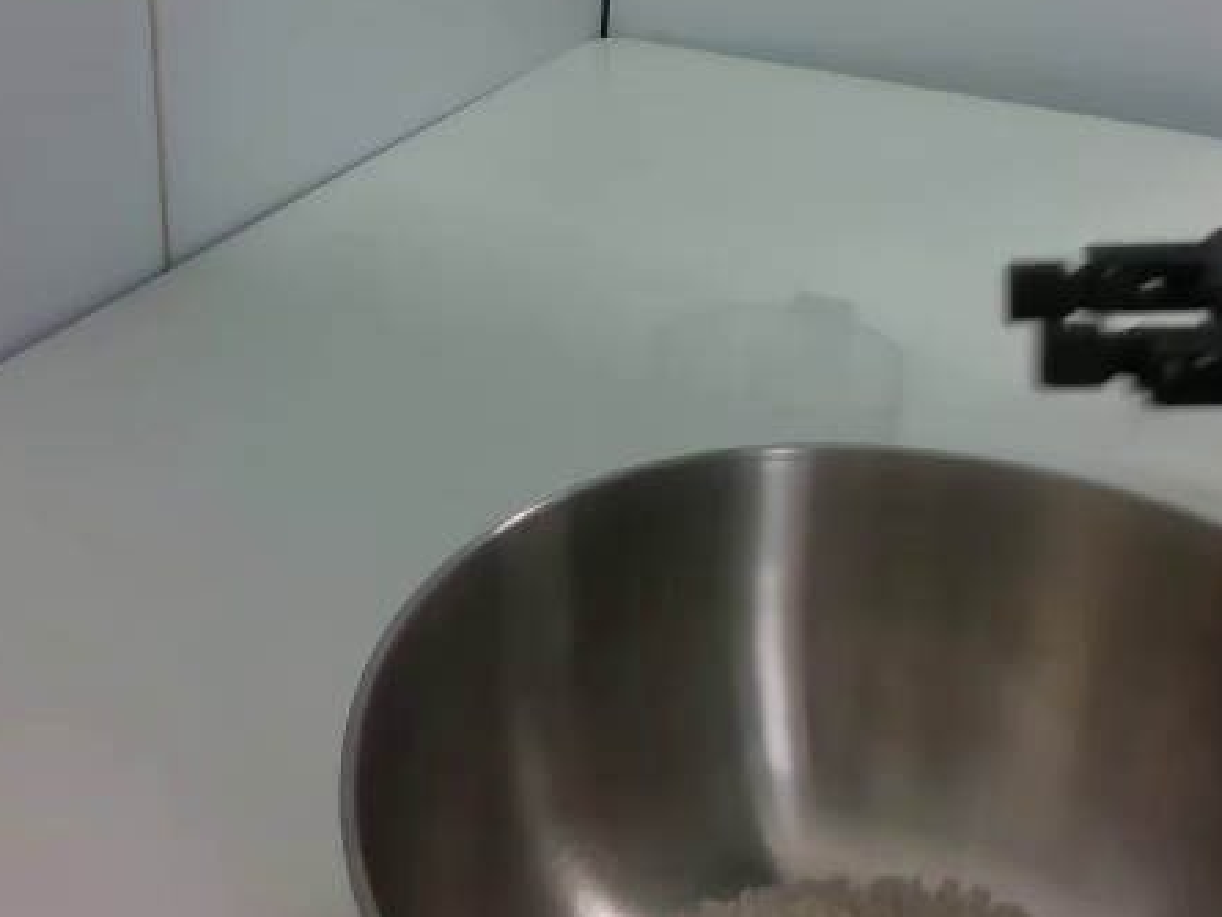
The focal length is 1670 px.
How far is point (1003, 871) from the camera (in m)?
0.380
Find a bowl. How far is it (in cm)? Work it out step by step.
Location: (718, 674)
Opposite edges: (841, 448), (841, 874)
Span in the image = 874 − 448 = 426 px
Actual span ≈ 9.7 cm
Depth = focal length × actual span ÷ span in the image = 1670 × 9.7 ÷ 426 = 38.0 cm
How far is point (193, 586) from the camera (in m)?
0.492
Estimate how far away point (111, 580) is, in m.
0.494
